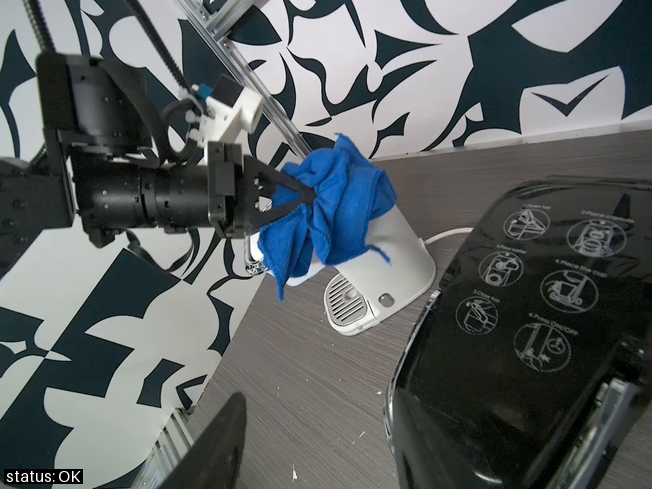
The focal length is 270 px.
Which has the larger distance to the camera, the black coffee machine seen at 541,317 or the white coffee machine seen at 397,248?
the white coffee machine
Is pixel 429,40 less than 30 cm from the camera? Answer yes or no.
no
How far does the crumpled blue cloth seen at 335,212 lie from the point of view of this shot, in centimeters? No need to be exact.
28 cm
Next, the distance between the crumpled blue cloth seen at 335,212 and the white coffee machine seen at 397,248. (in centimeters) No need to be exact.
12 cm
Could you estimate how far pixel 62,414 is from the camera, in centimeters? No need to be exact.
52 cm
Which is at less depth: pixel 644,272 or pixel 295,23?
pixel 644,272
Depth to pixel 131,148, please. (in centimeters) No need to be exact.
22 cm
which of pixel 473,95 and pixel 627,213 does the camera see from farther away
pixel 473,95
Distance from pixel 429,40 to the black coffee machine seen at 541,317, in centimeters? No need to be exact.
46 cm
